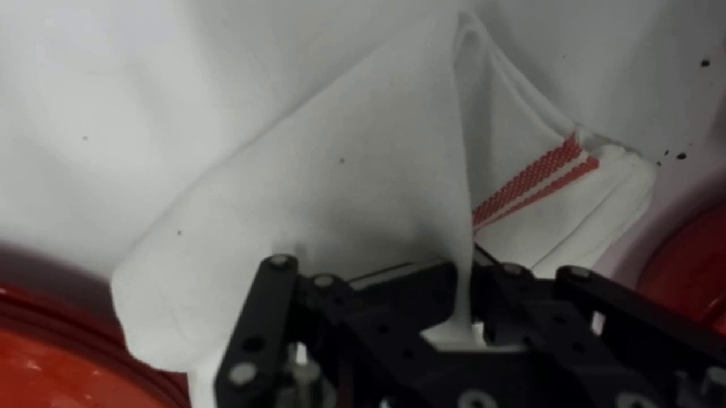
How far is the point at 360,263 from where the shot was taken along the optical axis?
0.513 feet

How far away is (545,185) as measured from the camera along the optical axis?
0.171 metres

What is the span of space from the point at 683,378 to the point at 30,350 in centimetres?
21.6

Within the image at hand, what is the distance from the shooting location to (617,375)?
77mm

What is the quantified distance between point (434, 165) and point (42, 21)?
130 mm

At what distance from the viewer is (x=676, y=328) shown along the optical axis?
10.5 centimetres

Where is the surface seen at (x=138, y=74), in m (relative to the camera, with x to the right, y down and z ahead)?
(-0.074, -0.043, 0.138)

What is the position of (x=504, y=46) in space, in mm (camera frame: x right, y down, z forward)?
(52, -59, 153)

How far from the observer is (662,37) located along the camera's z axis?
0.529 feet

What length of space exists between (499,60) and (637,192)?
8.9cm

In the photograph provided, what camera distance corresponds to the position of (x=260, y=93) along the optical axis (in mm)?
148

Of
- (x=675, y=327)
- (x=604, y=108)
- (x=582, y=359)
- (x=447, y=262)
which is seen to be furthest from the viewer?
(x=604, y=108)

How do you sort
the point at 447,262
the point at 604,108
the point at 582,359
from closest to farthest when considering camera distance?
the point at 582,359 < the point at 447,262 < the point at 604,108

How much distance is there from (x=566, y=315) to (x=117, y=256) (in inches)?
6.75

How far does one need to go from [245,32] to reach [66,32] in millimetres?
53

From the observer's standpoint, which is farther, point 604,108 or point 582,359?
point 604,108

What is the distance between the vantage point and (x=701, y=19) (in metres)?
0.160

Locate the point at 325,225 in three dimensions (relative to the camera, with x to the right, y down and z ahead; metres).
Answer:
(-0.014, 0.008, 0.156)

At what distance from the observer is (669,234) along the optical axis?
0.209 m

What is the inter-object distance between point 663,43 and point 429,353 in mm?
160

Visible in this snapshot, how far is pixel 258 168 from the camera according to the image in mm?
154

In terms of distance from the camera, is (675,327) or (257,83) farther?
(257,83)
